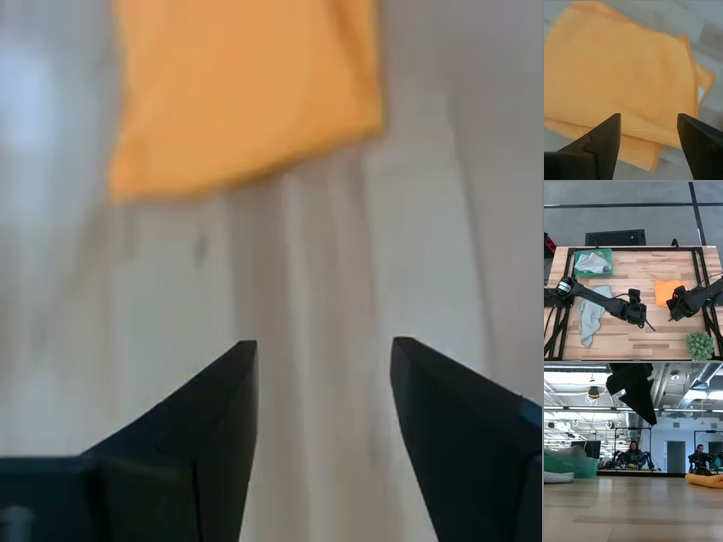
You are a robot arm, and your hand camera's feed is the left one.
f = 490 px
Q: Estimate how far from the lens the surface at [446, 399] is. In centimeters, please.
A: Maybe 7.7 cm.
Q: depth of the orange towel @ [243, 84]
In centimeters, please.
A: 27.6 cm or so.
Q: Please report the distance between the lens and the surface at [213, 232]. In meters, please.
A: Looks like 0.278 m.
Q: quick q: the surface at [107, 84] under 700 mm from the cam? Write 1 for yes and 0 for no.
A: 1
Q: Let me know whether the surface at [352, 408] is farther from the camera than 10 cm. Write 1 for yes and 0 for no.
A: 1
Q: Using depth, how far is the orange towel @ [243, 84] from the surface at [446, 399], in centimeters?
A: It's about 24.0 cm.
